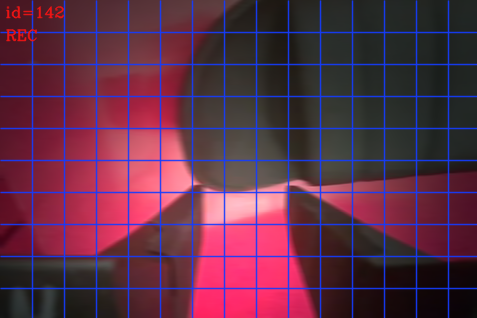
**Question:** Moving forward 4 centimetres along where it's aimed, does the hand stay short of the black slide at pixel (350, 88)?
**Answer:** No.

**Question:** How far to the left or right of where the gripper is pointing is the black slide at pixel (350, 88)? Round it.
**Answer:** Right: 4 centimetres.

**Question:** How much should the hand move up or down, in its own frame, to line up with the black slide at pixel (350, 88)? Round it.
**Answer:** Up: 4 centimetres.

